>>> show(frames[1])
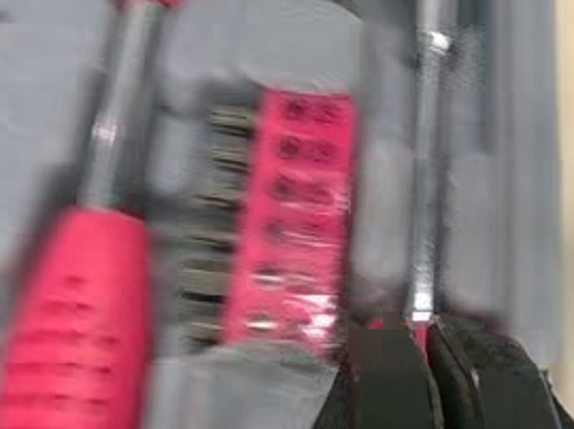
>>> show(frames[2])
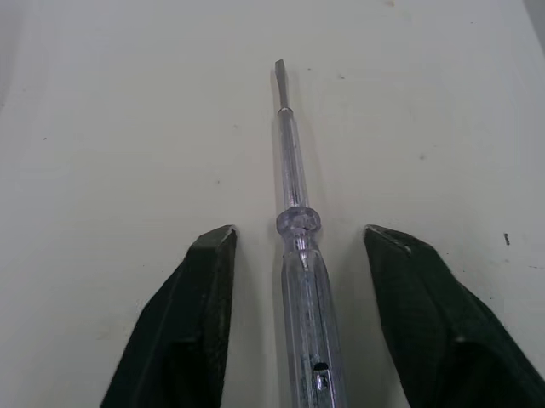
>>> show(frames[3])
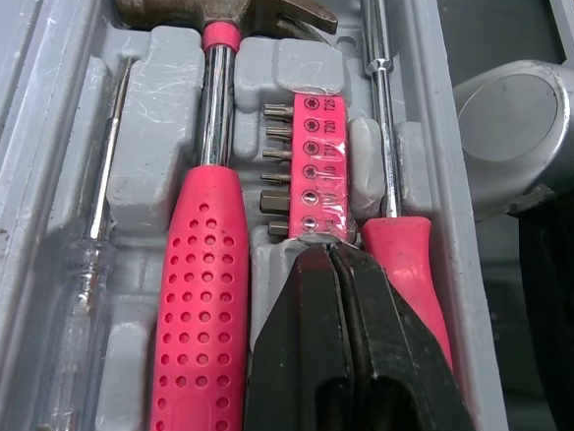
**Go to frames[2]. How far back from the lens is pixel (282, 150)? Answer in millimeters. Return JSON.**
{"answer_mm": 113}

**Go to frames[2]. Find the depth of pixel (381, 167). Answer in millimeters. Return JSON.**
{"answer_mm": 111}

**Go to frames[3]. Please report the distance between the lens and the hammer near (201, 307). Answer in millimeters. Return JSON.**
{"answer_mm": 90}

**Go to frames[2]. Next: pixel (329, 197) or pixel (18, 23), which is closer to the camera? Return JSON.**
{"answer": "pixel (329, 197)"}

